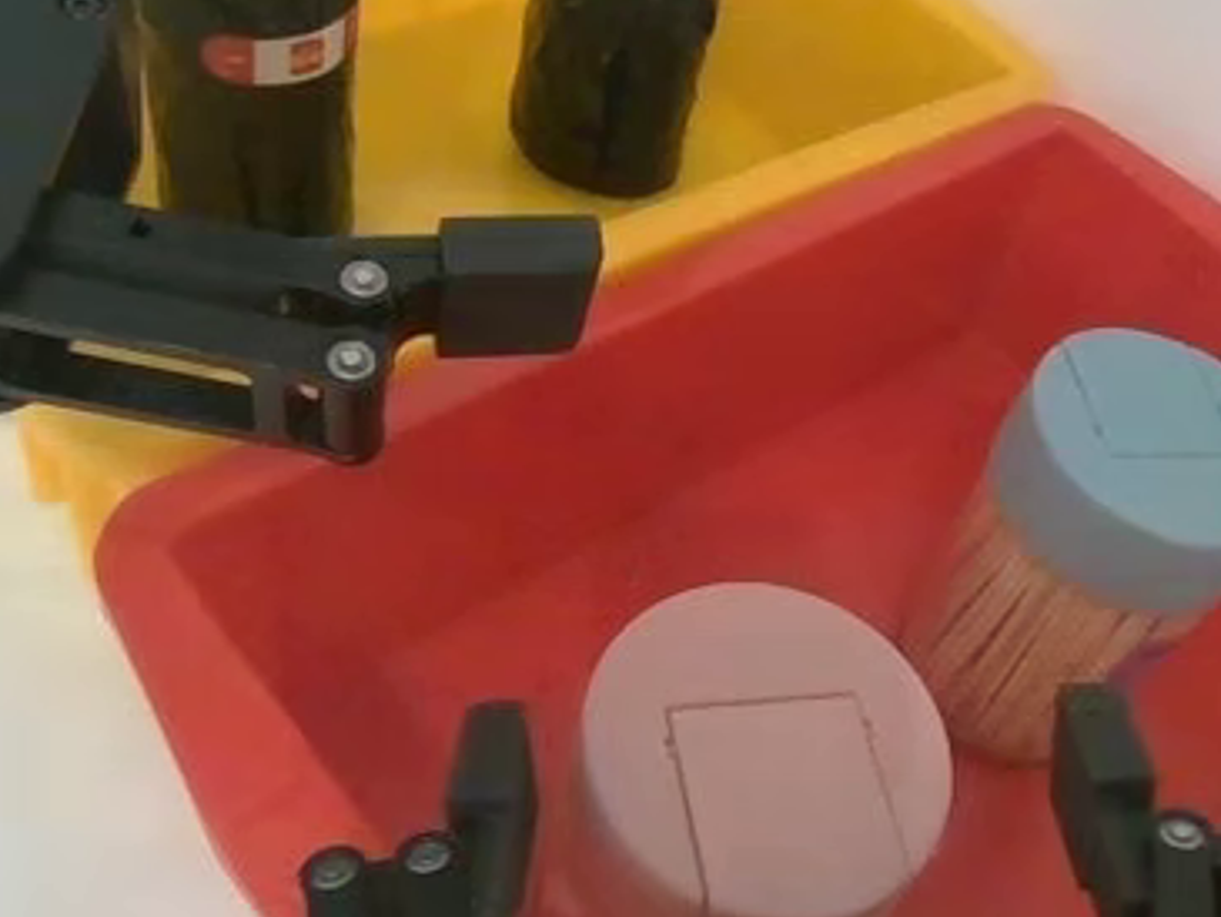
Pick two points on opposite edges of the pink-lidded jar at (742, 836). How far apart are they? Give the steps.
Physical size: about 4.2 cm
Opposite edges: (574, 793), (907, 879)
Apparent size = sqrt((907 - 574)^2 + (879 - 793)^2) = 344 px
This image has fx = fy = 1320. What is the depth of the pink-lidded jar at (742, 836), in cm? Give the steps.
Depth = focal length * physical size / apparent size = 1320 * 4.2 / 344 = 16.1 cm
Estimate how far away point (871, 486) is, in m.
0.305
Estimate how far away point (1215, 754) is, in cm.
27.8
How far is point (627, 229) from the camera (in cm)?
24.4
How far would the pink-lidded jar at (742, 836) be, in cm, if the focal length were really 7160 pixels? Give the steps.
Depth = focal length * physical size / apparent size = 7160 * 4.2 / 344 = 87.4 cm
